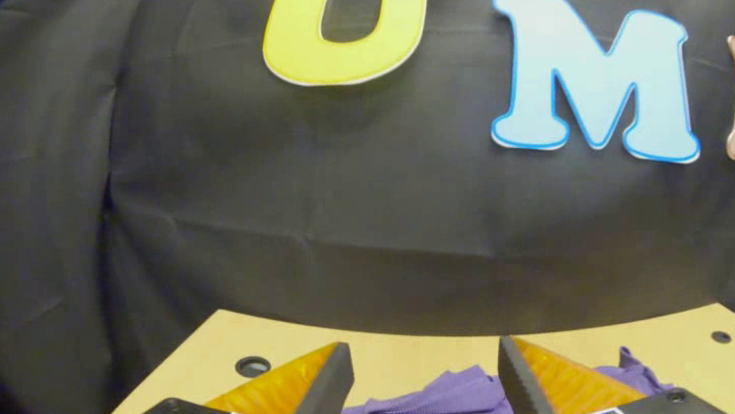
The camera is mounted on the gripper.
hey which is further back, the spot at (362,197) or the spot at (189,317)
Answer: the spot at (189,317)
Compute the depth of the spot at (580,343) in camera coordinates. Roughly is fine. Write numbers in words.
Answer: four hundred thirty-two millimetres
How much distance separates the camera from the spot at (595,320)? Roughly is fine. Write numbers in words.
Answer: four hundred sixty-three millimetres
depth from camera for the spot at (560,214)
Roughly is fine. Write numbers in words.
Answer: four hundred thirty-eight millimetres
